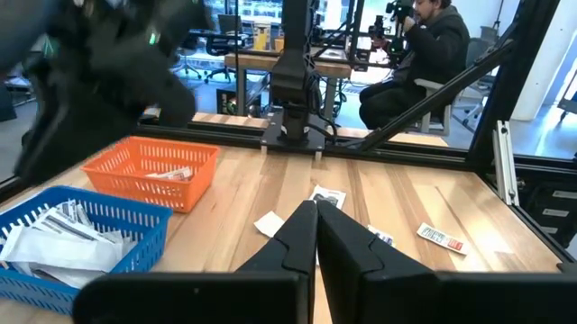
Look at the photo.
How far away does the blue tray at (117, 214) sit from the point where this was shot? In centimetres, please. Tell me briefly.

Somewhere near 32cm.

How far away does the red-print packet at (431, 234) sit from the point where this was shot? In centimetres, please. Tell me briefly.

Somewhere near 38cm.

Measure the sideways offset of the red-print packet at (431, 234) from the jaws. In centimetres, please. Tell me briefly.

Probably 17cm right.

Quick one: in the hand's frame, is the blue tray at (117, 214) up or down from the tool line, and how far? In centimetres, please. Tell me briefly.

It's 11cm down.

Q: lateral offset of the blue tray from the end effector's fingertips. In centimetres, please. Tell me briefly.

It comes to 20cm left.

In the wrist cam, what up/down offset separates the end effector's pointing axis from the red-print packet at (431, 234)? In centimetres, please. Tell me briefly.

16cm down in the wrist view.

